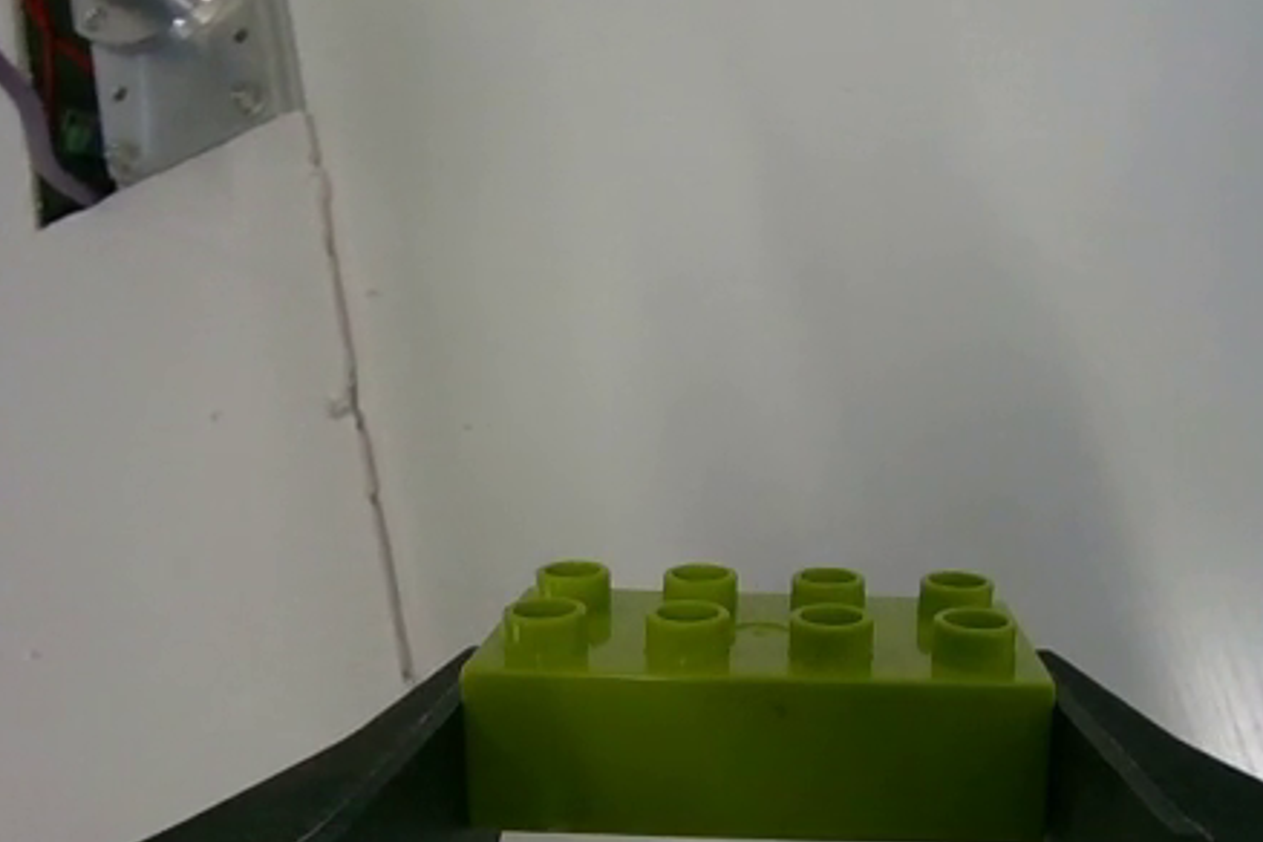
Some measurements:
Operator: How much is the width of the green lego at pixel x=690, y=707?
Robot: 0.029m
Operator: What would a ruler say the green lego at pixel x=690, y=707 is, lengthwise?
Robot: 0.063m
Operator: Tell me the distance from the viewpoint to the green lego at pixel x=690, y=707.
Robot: 0.120m
